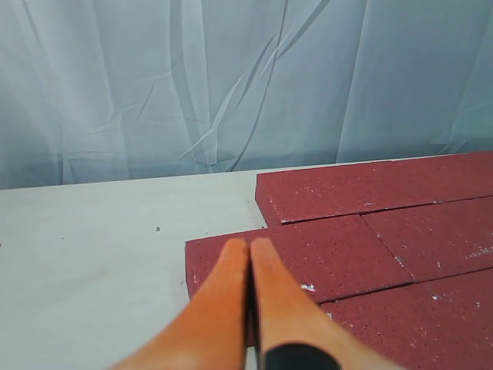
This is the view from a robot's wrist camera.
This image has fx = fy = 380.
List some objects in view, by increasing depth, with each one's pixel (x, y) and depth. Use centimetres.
- red brick: [446, 323], 37.4 cm
- red brick: [341, 257], 44.4 cm
- red brick: [430, 242], 47.5 cm
- red brick: [282, 197], 53.8 cm
- white plastic sheet: [91, 90], 58.5 cm

